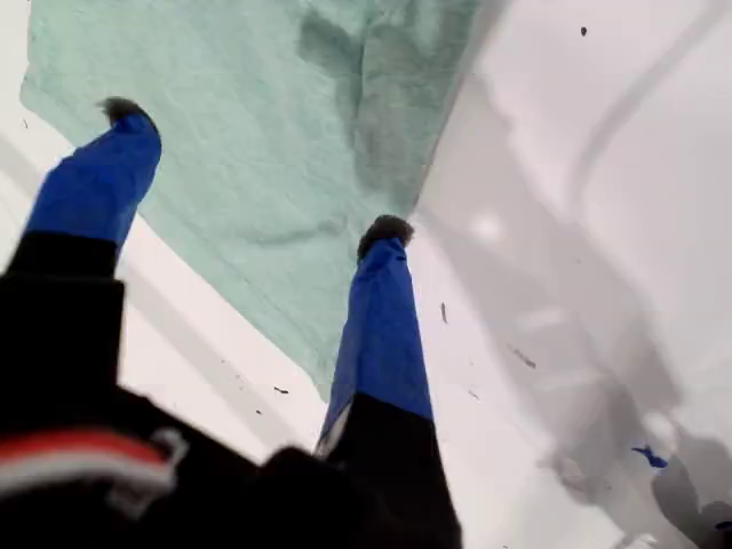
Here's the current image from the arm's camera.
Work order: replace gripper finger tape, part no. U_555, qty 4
Prompt: Taking depth into account, what's the distance between the table located at (571, 172) and point (697, 520)?
Response: 6.9 inches

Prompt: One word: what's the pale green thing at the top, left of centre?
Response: Cloth

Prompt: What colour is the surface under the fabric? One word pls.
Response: White

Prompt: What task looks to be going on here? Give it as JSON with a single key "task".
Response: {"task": "manipulating a cloth on a flat surface"}

Prompt: Quick check: how far is point (569, 424) from point (607, 376)?
Response: 1.3 inches

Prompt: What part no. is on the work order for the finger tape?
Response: The part number on the work order is U_555.

Prompt: Find the depth of the table located at (571, 172).
Response: 8.3 inches

